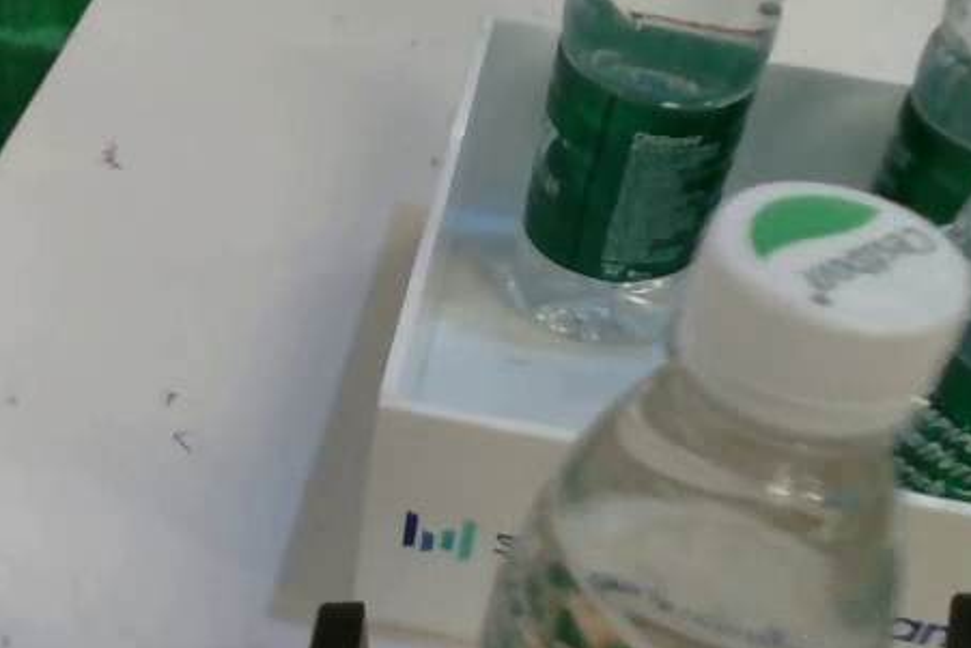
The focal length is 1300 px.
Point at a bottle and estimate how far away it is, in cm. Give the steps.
Pixel: (685, 631)
Opposite edges: (567, 458), (894, 591)
Size in pixels = sqrt((894 - 567)^2 + (591 - 458)^2) = 353 px
True size: about 4.9 cm
Depth = focal length * true size / size in pixels = 1300 * 4.9 / 353 = 18.0 cm
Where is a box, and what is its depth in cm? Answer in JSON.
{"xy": [461, 345], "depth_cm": 43.0}
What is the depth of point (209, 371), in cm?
41.3
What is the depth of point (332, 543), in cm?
36.7
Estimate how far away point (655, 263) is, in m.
0.407
